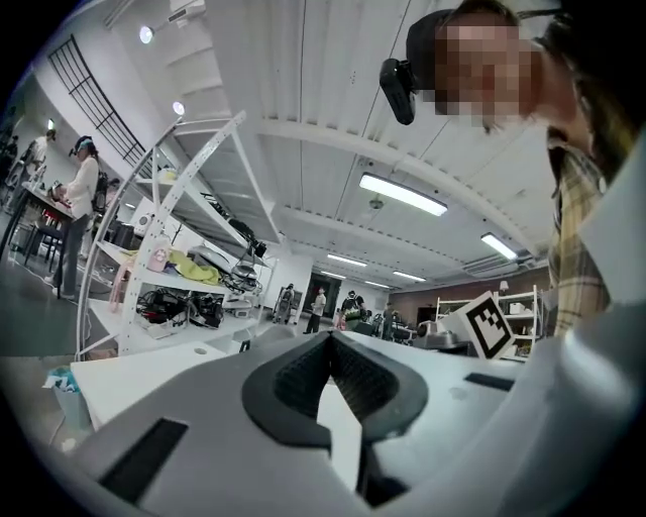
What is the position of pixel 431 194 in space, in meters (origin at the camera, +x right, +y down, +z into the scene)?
(1.535, -0.889, 1.878)

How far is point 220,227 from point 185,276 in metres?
0.386

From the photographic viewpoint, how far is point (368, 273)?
16.019 ft

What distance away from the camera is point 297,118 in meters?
1.378

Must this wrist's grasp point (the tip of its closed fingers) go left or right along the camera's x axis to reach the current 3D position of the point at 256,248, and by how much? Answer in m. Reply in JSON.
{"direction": "left", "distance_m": 0.673}

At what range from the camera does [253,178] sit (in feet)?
3.408

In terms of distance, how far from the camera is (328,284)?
204.19 inches

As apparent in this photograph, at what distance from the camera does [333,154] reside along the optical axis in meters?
1.769

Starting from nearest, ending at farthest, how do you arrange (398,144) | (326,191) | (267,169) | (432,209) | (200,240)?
1. (398,144)
2. (432,209)
3. (267,169)
4. (326,191)
5. (200,240)

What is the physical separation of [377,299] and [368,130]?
5.029m

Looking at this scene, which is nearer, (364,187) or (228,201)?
(228,201)

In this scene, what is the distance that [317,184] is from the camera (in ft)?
7.771

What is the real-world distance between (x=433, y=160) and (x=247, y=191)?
2032mm

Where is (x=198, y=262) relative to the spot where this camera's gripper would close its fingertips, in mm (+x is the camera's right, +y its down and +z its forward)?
(-942, -3, 808)

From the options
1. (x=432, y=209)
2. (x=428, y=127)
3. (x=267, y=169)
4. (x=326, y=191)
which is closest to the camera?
(x=428, y=127)

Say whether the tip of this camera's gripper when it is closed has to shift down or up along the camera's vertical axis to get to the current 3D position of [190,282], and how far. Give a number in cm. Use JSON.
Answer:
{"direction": "down", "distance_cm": 9.5}

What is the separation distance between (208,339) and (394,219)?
10.308 feet

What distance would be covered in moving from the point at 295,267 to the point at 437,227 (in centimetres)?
422.9

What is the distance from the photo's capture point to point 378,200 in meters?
1.881

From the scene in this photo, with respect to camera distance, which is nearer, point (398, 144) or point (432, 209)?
point (398, 144)

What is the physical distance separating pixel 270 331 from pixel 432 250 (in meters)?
3.927

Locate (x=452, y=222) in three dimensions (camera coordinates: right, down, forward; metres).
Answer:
(2.261, -0.583, 2.235)

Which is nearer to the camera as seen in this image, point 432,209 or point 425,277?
point 432,209

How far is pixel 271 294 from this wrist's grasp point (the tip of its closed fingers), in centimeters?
561.6

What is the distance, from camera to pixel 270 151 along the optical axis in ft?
6.181

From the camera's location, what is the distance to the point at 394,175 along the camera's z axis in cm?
181.3

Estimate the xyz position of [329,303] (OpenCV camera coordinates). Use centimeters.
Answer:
(11.1, 168.0, 513.4)
